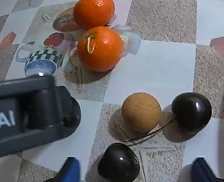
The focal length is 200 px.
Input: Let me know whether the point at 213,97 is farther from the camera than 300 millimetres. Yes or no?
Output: no
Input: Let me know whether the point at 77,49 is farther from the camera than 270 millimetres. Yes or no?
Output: no
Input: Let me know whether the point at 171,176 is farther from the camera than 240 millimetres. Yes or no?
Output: no
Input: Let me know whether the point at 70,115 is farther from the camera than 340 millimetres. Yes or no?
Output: no
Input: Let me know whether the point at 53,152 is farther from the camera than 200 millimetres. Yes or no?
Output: no
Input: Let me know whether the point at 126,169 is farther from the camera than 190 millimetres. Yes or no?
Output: no
